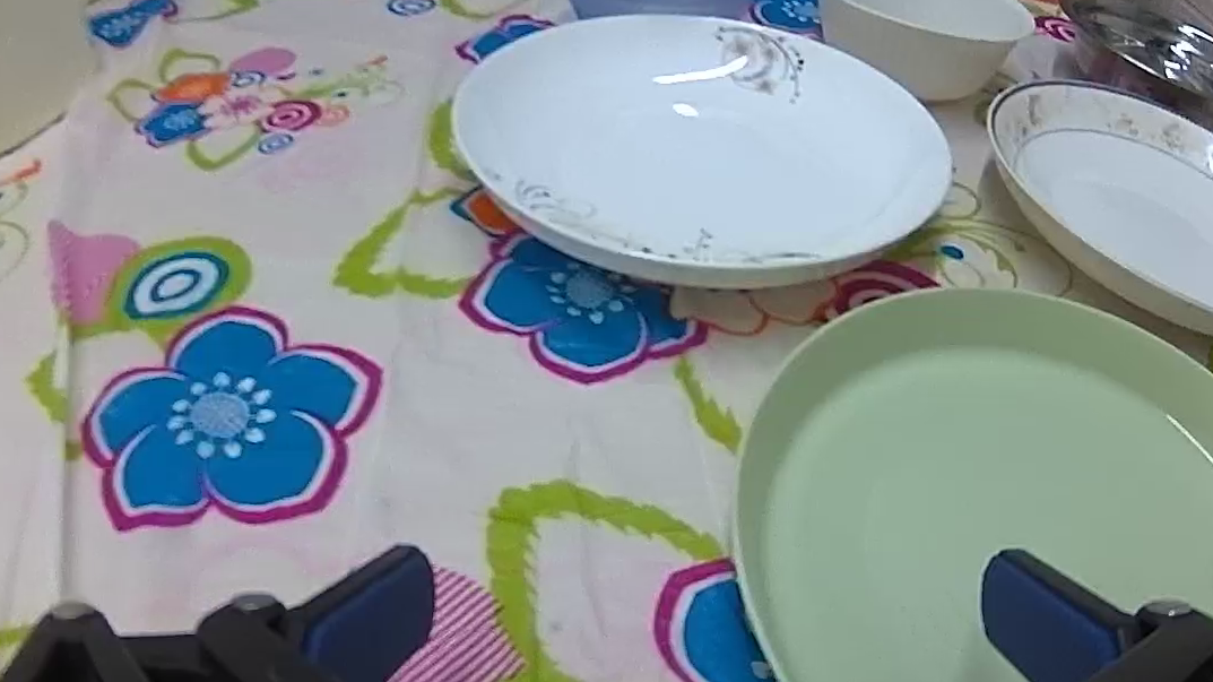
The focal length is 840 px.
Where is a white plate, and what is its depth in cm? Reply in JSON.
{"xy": [705, 152], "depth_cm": 31.5}
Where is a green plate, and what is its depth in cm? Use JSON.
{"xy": [951, 428], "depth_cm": 22.8}
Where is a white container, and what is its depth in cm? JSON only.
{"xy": [875, 19], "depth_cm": 33.4}
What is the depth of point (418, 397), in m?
0.213
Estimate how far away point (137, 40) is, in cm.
33.7
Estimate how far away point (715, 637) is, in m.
0.176
